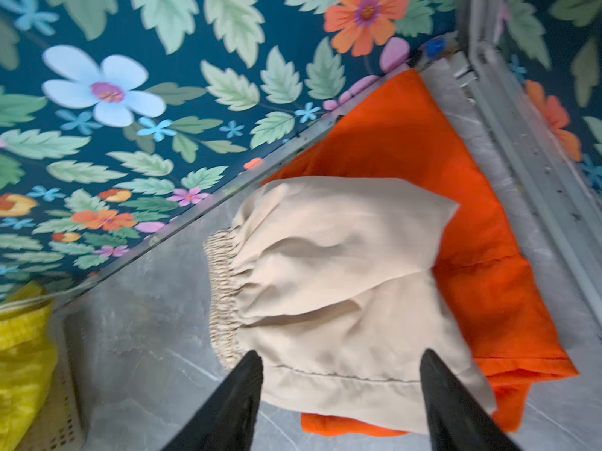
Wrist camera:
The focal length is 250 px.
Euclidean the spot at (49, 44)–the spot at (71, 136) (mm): 106
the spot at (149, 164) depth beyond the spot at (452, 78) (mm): 122
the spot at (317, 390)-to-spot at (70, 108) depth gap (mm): 80
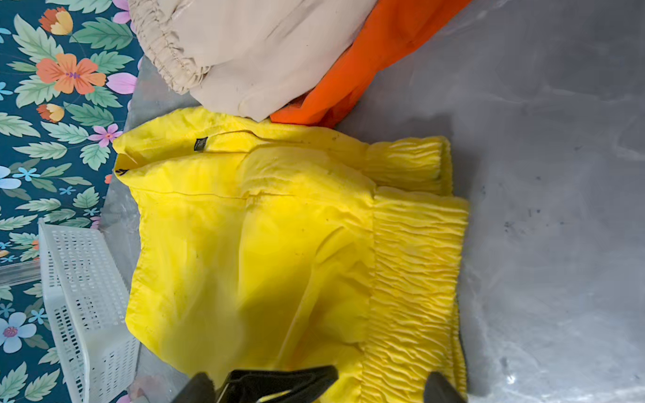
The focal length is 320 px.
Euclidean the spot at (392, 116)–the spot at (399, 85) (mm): 18
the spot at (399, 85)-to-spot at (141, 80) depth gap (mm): 270
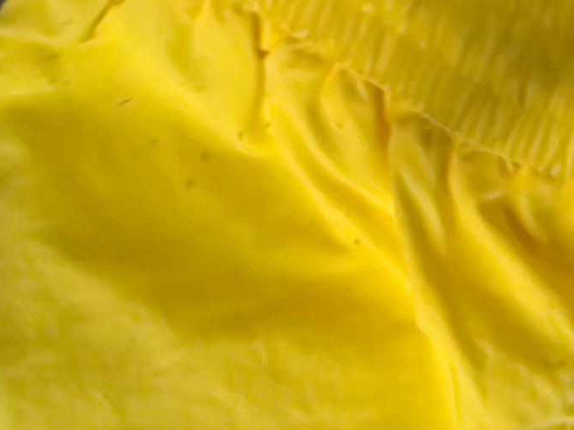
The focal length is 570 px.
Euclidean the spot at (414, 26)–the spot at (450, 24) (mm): 8
